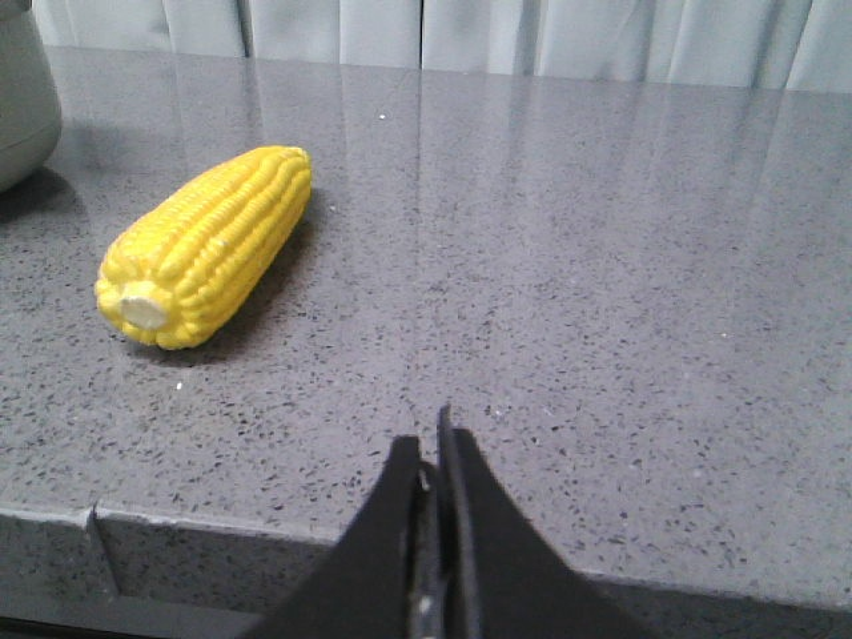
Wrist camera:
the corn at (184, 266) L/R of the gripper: left
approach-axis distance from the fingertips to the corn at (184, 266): 126 mm
